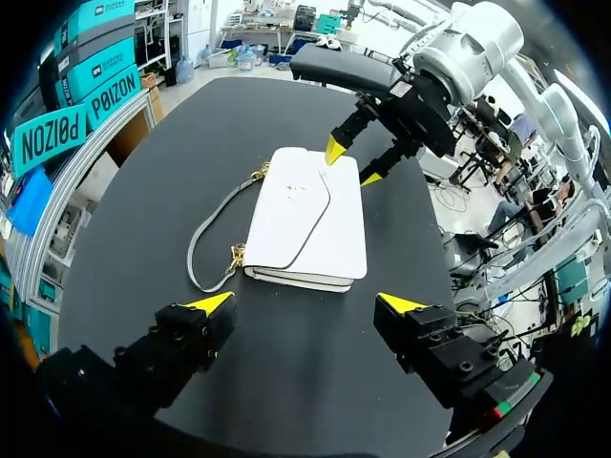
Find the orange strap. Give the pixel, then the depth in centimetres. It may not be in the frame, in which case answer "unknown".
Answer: unknown
Give a pixel on the thin strap, and its distance along the optical axis in centimetres. It may not be in the frame, in which case answer "unknown".
Answer: (191, 250), 24.0 cm
In this picture, how far from the camera is pixel (399, 129)?
Answer: 21.9 cm
How much distance lies between pixel (278, 241) and pixel (407, 72), point to point?
Answer: 26.1 cm
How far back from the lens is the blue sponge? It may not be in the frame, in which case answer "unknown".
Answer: unknown
